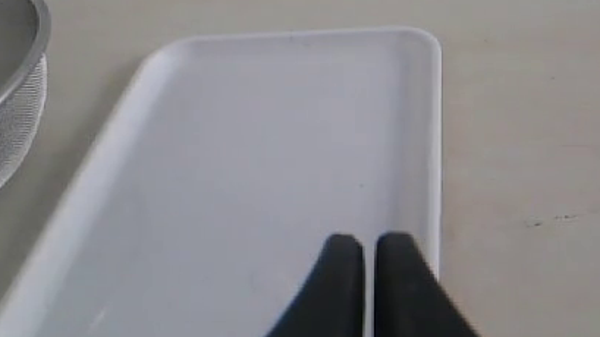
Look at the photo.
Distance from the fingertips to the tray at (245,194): 25.7 centimetres.
